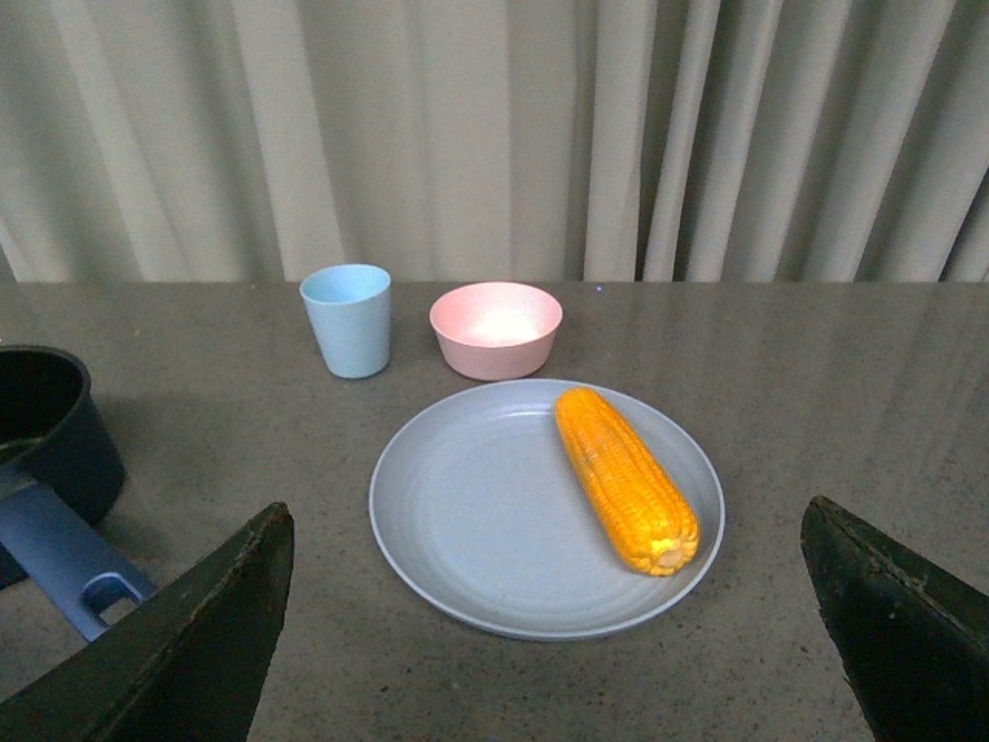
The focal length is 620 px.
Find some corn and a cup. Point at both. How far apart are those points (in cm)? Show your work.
Corn: at (651, 524), depth ≈ 34.3 cm
Cup: at (362, 317), depth ≈ 50.9 cm
Offset across the image ≈ 23.7 cm
Depth offset = 50.9 - 34.3 = 16.6 cm
Total distance = √(offset across the image² + depth offset²) = √(23.7² + 16.6²) = 28.9 cm
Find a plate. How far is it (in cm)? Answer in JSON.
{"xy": [486, 524], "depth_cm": 39.8}
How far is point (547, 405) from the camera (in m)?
0.487
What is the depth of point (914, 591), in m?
0.076
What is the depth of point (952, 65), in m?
0.593
